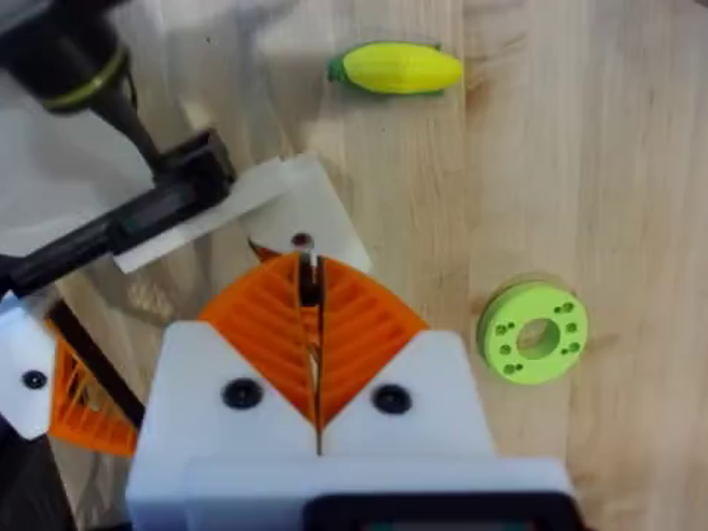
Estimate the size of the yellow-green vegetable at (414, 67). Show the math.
True size ≈ 9.0 cm
Endpoints: (328, 67), (462, 67)
Size in pixels = 462 - 328 = 134 px
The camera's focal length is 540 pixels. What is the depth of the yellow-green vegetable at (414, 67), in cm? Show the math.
Depth = focal length · true size / size in pixels = 540 · 9.0 / 134 = 36.3 cm
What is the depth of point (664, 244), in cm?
44.9
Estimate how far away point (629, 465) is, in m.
0.522
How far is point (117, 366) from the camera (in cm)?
42.7
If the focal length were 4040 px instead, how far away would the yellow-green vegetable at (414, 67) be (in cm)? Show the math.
Depth = focal length · true size / size in pixels = 4040 · 9.0 / 134 = 271.3 cm
